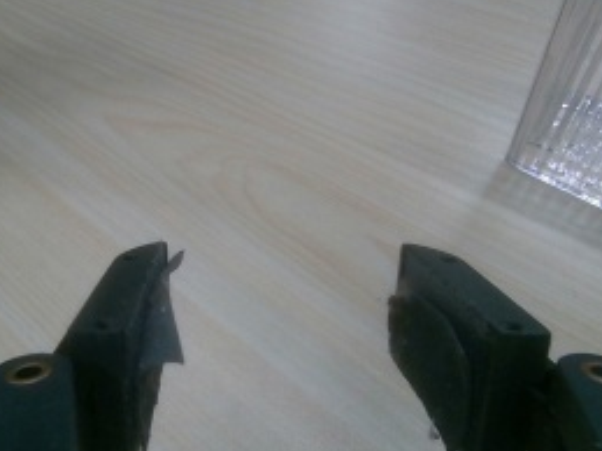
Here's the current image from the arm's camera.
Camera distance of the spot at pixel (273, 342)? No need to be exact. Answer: 0.17 metres
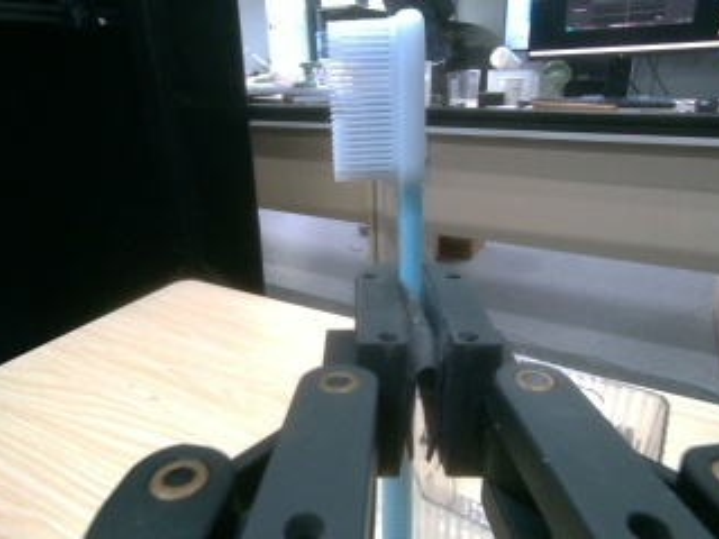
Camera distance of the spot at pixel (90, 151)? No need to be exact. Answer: 1.33 metres
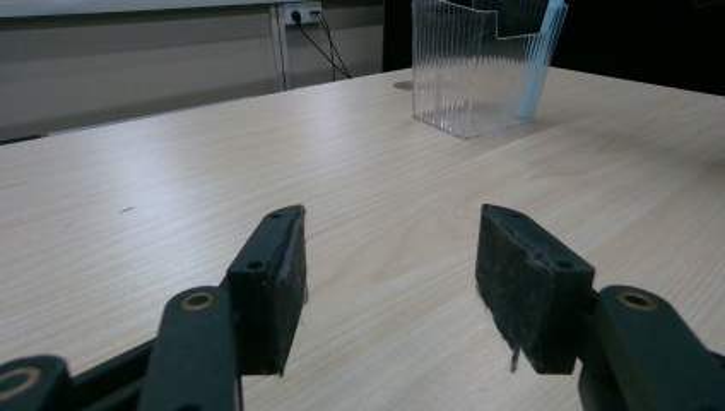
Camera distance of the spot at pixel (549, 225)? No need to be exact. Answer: 0.23 metres
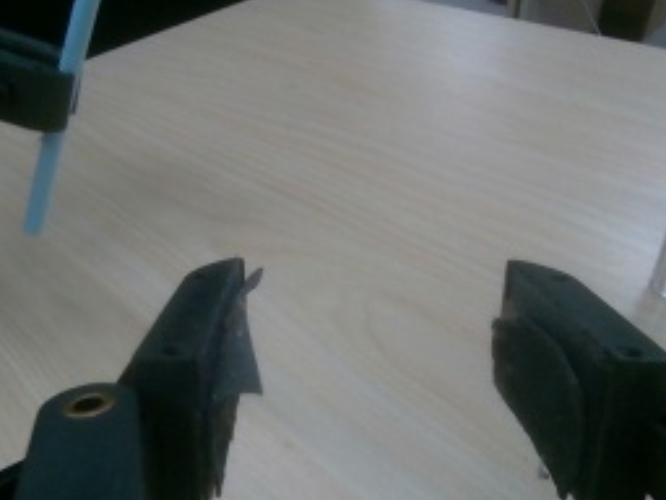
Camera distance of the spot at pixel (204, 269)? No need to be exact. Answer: 0.10 metres
